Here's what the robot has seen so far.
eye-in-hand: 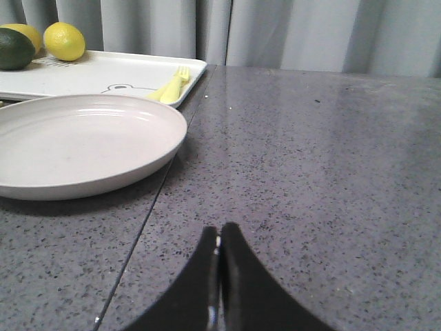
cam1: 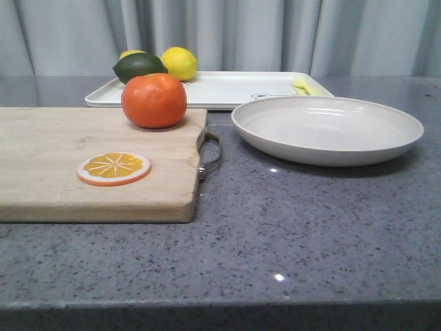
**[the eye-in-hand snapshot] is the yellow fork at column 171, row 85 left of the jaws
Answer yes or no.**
yes

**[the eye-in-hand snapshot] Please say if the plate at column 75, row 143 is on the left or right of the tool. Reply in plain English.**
The side of the gripper that the plate at column 75, row 143 is on is the left.

